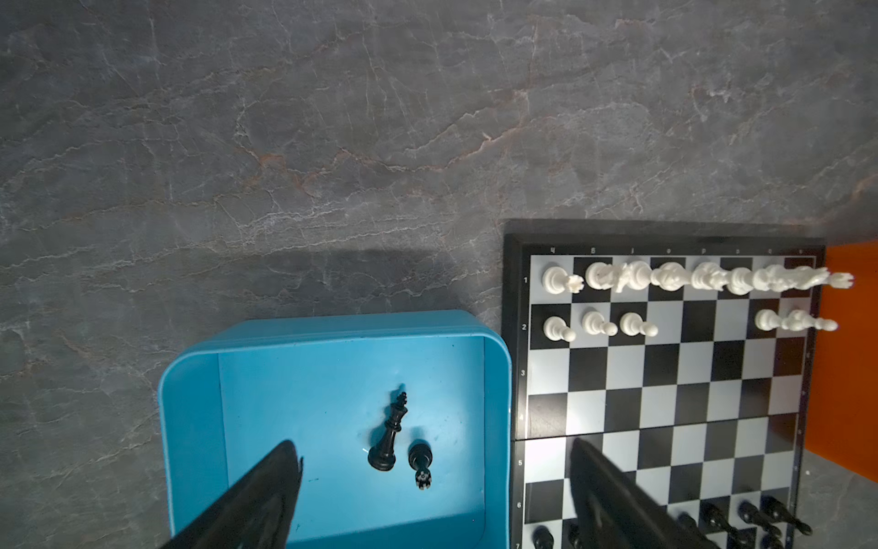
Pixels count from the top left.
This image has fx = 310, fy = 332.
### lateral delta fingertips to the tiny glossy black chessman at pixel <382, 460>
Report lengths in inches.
The left-right offset of the tiny glossy black chessman at pixel <382, 460> with respect to the end effector is 1.4 in left.

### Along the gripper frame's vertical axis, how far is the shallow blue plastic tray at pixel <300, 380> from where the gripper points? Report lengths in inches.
In the gripper's own frame, the vertical correction needed to align with the shallow blue plastic tray at pixel <300, 380> is 2.6 in down.

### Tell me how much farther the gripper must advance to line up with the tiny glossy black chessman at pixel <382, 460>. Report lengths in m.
To be level with the tiny glossy black chessman at pixel <382, 460>, the gripper must still advance 0.074 m.

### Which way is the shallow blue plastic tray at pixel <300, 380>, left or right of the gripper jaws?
To bring the tool in line with the shallow blue plastic tray at pixel <300, 380>, nudge it left.

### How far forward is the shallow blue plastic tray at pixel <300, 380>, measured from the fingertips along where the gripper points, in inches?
The gripper's remaining advance to be level with the shallow blue plastic tray at pixel <300, 380> is 4.0 in.

